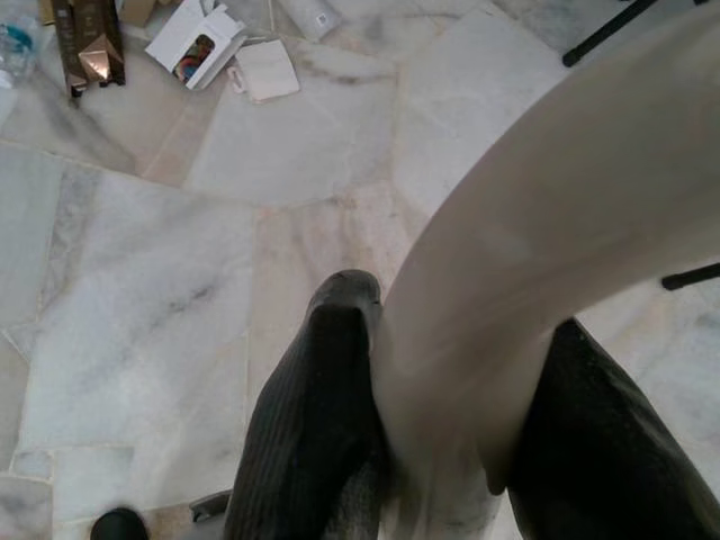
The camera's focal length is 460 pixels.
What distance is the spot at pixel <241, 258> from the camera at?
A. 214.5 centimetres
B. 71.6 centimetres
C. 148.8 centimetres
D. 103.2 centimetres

B.

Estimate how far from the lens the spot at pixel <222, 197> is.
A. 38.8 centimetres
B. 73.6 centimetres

B.

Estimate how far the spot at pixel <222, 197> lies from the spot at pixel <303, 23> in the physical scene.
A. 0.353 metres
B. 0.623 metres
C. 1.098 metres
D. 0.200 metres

A.

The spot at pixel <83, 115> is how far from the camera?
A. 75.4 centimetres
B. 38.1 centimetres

A.

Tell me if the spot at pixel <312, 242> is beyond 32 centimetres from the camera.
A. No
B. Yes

B.

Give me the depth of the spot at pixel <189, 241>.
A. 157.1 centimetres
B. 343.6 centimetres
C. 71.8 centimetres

C.

